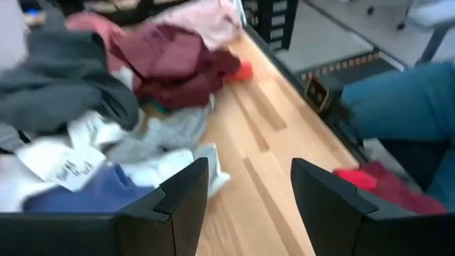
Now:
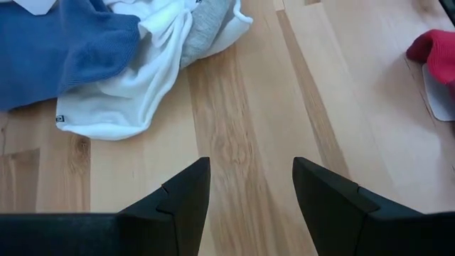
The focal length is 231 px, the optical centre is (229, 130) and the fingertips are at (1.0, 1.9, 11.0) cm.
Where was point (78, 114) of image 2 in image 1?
out of view
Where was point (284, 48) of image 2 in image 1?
[253, 187]
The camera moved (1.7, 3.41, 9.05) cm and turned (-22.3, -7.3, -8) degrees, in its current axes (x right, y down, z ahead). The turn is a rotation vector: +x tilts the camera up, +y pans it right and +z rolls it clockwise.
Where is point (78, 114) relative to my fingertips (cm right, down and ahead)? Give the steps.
In image 1: out of view, so can't triangulate
Depth ≈ 17.8 cm
Right of the camera ≈ -11.8 cm
Down from the camera ≈ -1.2 cm
Offset = (right, down, depth) - fingertips = (-11.8, -1.2, 17.8) - (1.0, 1.9, 11.0) = (-12.8, -3.1, 6.8) cm
Between the fingers? no
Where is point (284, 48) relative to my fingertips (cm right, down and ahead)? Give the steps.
In image 1: (253, 187)
Lens distortion: small
Corrected for the turn = (253, 187) rotated by (22.3, 7.3, 8) degrees = (281, 101)
Parallax in y = 101 - 48 = 53 px
Pixels from centre = 101 - 130 = -29 px
Depth = (focal length * move down - pixels from centre * move ahead) / parallax = (231 * 3.41 - (-29) * 9.05) / 53 = (787.71 - (-262.45)) / 53 = 1050.16 / 53 = 19.8 cm
Right of the camera = (x - centre x) * depth / focal length = (284 - 229) * 19.8 / 231 = 4.7 cm
Down from the camera = (y - centre y) * depth / focal length = (48 - 130) * 19.8 / 231 = -7.0 cm
Offset = (right, down, depth) - fingertips = (4.7, -7.0, 19.8) - (1.0, 1.9, 11.0) = (3.7, -8.9, 8.8) cm
Between the fingers? no
